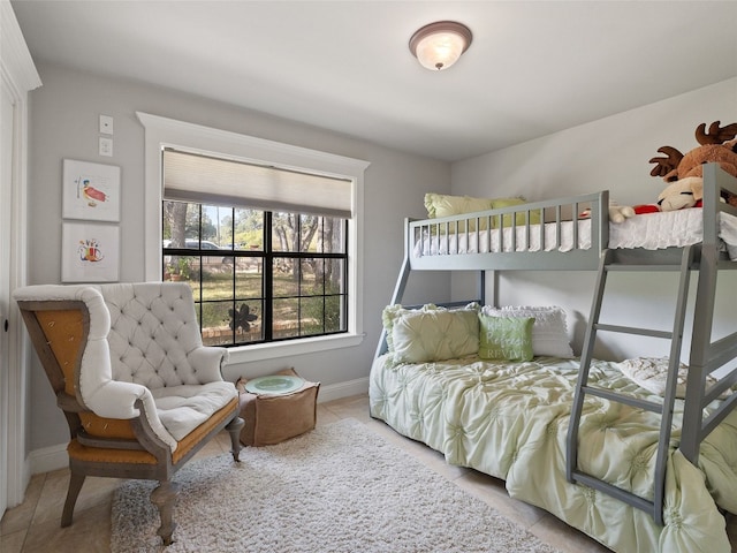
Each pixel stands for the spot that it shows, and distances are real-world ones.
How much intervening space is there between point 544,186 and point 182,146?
9.78 ft

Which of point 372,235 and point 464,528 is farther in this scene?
point 372,235

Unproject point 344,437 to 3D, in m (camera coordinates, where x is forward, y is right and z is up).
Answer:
(2.57, -0.17, -1.13)

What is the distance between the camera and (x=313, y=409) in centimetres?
267

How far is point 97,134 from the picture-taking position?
7.50 ft

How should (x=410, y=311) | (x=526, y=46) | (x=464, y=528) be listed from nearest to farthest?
(x=464, y=528)
(x=526, y=46)
(x=410, y=311)

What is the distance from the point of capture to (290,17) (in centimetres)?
178

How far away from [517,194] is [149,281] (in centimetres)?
319

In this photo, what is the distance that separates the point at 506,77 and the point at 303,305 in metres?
2.32

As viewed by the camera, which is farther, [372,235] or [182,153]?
[372,235]

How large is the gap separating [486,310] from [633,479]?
1.77 metres

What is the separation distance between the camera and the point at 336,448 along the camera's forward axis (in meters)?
2.41

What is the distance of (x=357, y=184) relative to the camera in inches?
134

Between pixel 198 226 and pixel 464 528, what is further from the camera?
pixel 198 226

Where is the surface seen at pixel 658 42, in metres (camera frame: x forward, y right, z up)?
(1.95, 1.54, 1.24)

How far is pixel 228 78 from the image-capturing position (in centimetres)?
235

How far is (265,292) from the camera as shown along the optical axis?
3.08 meters

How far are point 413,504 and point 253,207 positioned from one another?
2251 millimetres

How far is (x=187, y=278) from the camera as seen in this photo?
2.78m

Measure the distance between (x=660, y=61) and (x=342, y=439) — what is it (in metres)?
3.05

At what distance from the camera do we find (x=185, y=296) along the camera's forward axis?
2.33 metres

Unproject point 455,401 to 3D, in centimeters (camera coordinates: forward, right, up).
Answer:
(219, 52, -74)

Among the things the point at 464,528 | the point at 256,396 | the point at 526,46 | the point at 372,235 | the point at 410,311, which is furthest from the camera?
the point at 372,235
